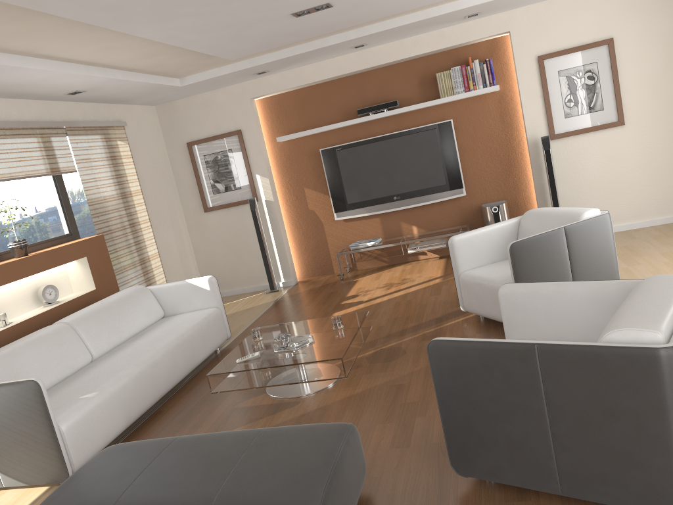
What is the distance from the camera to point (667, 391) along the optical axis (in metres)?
1.84

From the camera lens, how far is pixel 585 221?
3994 mm

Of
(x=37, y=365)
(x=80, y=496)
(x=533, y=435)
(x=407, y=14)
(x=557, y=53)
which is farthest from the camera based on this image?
(x=557, y=53)

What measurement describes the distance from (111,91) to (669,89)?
554 cm

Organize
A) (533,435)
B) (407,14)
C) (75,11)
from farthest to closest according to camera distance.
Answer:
(407,14), (75,11), (533,435)

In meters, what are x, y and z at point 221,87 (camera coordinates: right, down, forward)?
(-1.36, -1.96, 6.93)

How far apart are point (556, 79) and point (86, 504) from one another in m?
5.76

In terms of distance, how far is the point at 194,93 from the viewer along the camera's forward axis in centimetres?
692

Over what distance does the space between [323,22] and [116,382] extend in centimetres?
316

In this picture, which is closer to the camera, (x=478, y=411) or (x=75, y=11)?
(x=478, y=411)

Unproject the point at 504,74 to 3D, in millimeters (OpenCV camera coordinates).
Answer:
(1858, -1967, 6447)

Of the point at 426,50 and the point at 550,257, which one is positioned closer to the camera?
the point at 550,257

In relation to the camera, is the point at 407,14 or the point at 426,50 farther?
the point at 426,50

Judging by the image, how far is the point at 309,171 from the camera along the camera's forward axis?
7.19 m

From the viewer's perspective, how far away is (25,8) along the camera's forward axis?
125 inches

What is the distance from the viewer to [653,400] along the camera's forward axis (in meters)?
1.87

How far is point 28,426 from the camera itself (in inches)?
124

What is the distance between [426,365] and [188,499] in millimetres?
2013

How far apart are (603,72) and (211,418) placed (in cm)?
511

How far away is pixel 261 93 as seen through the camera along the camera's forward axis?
685 cm

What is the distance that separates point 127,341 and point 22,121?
6.94ft

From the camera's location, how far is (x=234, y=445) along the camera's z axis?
2.51 m

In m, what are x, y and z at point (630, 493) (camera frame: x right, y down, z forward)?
(1.01, 0.83, 2.01)
